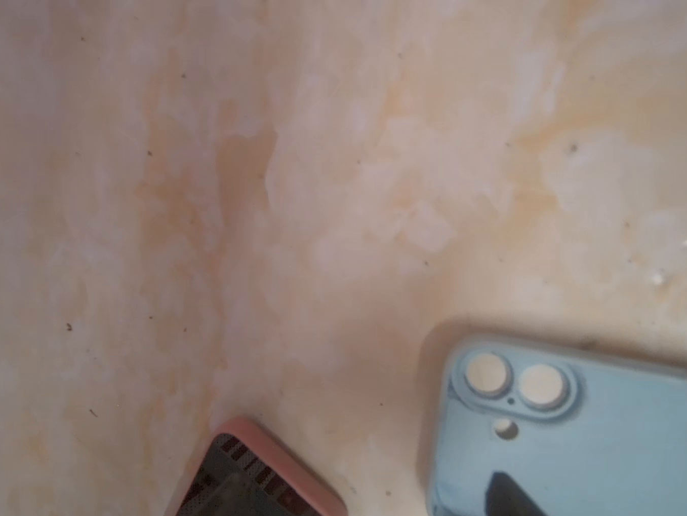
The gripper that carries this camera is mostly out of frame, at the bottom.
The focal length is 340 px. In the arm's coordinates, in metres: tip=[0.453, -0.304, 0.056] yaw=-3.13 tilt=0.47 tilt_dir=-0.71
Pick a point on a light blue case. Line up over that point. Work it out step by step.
Light blue case: pixel (637, 474)
Going straight down, the gripper lands at: (404, 422)
Offset right in the picture ≈ 0.077 m
Offset up in the picture ≈ -0.004 m
Picture right, in the arm's axes = (cos(yaw), sin(yaw)) = (cos(-3.13), sin(-3.13)) = (-1.000, -0.012)
Picture up, in the arm's axes = (-sin(yaw), cos(yaw)) = (0.012, -1.000)
Move = offset right × picture right + offset up × picture up = 0.077 × (-1.000, -0.012) + (-0.004) × (0.012, -1.000) = (-0.077, 0.003) m
Target = tip + move = (0.453, -0.304) + (-0.077, 0.003) = (0.376, -0.301) m
Length of the move = √((-0.077)² + 0.003²) = 0.077 m
Lined up already (within 0.02 m)? 0.077 ≥ 0.02, so no
